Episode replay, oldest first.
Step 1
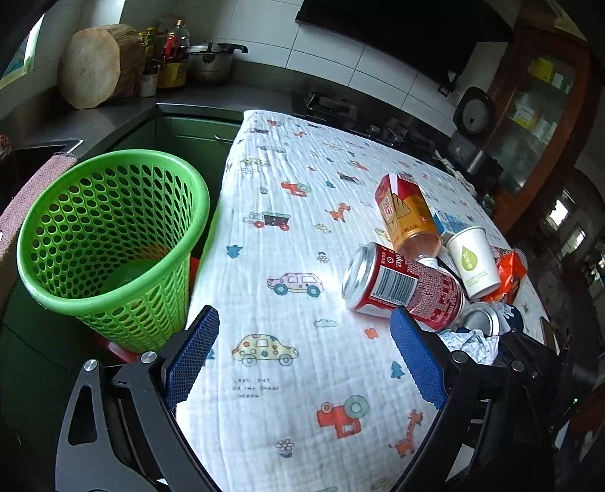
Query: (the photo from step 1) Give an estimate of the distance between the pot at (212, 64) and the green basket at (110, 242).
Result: 79.8 centimeters.
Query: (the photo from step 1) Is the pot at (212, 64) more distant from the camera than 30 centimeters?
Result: Yep.
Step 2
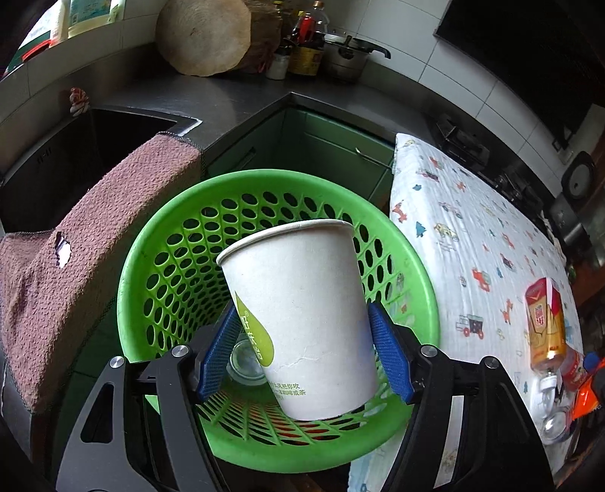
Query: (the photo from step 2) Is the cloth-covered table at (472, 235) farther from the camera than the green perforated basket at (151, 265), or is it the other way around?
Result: The cloth-covered table.
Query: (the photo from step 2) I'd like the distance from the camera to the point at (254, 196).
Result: 24.7 centimeters.
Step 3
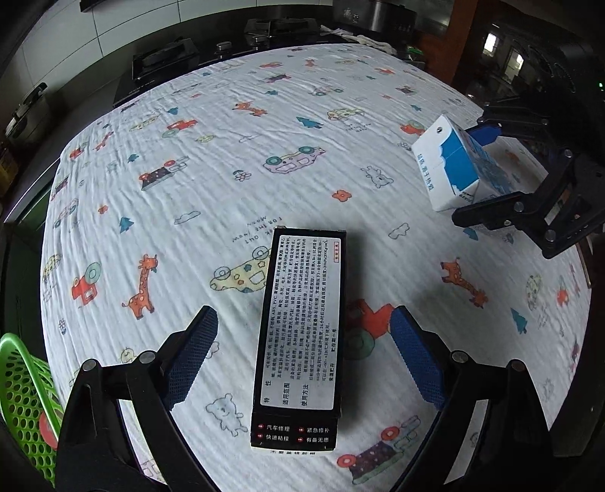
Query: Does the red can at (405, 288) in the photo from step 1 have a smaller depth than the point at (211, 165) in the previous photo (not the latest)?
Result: Yep.
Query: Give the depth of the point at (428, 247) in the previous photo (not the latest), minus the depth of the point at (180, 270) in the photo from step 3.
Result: 12.1 centimeters.
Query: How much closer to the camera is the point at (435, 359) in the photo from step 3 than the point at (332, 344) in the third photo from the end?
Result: 12.0 centimeters.
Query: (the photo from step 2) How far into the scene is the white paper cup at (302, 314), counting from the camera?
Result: 8.8 centimeters.
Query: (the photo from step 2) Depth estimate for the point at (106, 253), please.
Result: 16.4 centimeters.
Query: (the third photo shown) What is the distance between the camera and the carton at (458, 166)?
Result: 11.6 centimeters.
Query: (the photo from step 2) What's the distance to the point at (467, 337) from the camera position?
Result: 19.4 centimeters.
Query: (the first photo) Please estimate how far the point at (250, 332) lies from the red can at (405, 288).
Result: 12.9 centimeters.
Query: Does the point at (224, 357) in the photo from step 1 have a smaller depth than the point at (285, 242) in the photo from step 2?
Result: Nope.
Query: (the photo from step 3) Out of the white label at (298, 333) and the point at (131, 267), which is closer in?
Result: The white label at (298, 333).
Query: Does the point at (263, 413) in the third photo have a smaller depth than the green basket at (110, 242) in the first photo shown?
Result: Yep.
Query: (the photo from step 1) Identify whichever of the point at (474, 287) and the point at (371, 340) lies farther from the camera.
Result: The point at (474, 287).
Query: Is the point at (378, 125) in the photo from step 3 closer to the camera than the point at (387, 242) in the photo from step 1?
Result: Yep.
